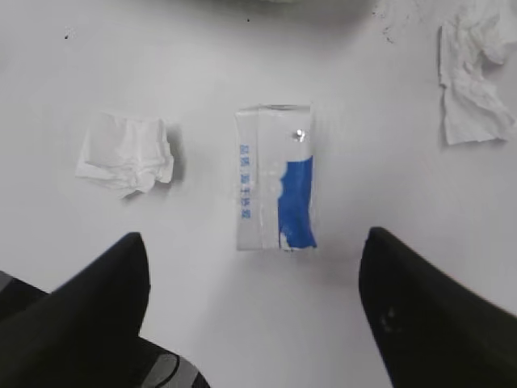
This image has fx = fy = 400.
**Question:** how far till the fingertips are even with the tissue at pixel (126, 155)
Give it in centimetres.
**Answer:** 13.4 centimetres

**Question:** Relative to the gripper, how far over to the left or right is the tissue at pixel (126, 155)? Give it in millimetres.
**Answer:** left 79 millimetres

